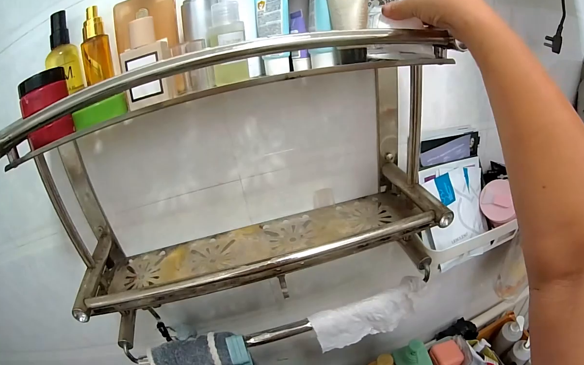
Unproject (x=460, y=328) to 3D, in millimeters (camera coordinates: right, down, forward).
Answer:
(505, 448, 727)

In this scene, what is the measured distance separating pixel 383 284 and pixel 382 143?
303 millimetres

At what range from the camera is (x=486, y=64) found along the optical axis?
6.42 inches

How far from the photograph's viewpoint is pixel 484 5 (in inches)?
6.15

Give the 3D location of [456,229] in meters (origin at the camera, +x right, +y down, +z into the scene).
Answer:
(0.268, 0.076, 0.432)

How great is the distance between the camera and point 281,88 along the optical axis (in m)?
0.368

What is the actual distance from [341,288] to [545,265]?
0.452 m

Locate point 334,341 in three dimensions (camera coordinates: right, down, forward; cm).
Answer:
(5.5, 22.8, 38.3)

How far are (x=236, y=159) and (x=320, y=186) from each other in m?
0.131

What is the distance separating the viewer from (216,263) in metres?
0.366

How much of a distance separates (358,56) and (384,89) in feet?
0.515

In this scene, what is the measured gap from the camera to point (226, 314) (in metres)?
0.517

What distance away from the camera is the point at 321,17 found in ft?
0.830

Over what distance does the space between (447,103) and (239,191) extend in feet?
1.178

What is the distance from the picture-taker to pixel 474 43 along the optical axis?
0.167 m

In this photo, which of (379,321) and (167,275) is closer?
(167,275)

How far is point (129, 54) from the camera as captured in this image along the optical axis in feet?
0.773

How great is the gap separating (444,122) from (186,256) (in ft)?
1.463

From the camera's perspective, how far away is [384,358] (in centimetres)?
43.7
